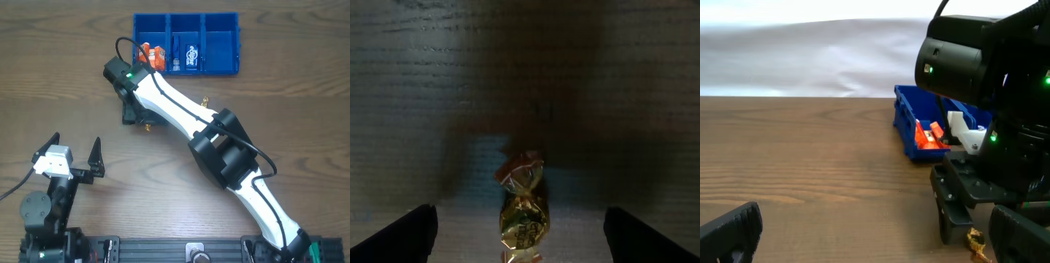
I'm wondering how far the gold-wrapped candy seen at <523, 212> is from the spot at <666, 21>. Use inches. 3.2
Range to the spot at <666, 21> (inches)? 3.0
how much further is the spot at <665, 218> than the spot at <633, 73> from the cam
Use inches. 1.0
